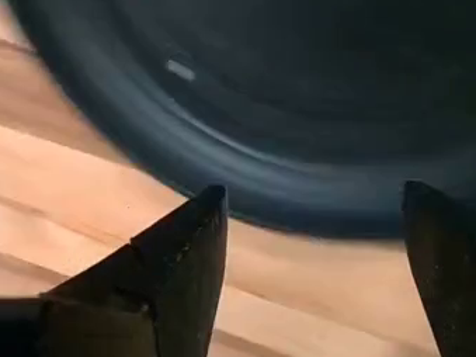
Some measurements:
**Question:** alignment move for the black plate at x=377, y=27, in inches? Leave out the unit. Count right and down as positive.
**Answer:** [0.8, -1.4]

